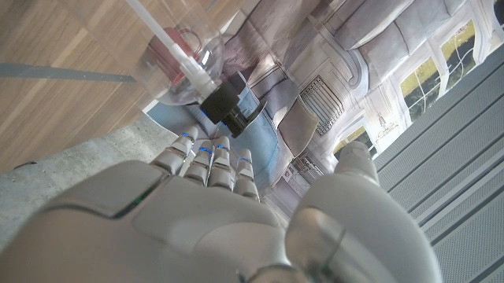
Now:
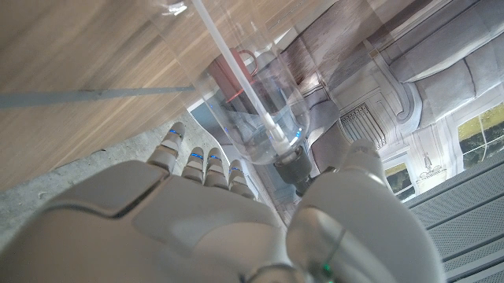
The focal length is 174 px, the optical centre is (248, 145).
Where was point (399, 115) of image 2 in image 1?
[350, 81]
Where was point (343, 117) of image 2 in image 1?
[302, 93]
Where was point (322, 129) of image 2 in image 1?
[285, 108]
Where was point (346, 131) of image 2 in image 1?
[308, 106]
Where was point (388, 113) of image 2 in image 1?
[341, 81]
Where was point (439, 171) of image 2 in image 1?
[392, 128]
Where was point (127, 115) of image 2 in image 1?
[47, 110]
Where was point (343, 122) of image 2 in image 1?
[303, 97]
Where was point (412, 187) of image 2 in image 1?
[373, 147]
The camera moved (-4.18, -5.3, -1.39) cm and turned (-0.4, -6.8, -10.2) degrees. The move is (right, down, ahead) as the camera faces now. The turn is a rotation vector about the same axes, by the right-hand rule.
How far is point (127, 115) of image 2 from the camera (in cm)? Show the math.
Match in image 1: (47, 110)
Lens distortion: small
With the camera's turn undone = (47, 110) rotated by (0.4, 6.8, 10.2) degrees = (97, 83)
Parallax in y = 83 - 115 = -32 px
Pixels from centre = 83 - 145 = -62 px
Depth = (focal length · move down - pixels from centre · move ahead) / parallax = (174 · (-5.3) - (-62) · (-1.39)) / (-32) = (-922.2 - 86.18) / (-32) = -1008.38 / (-32) = 31.5 cm
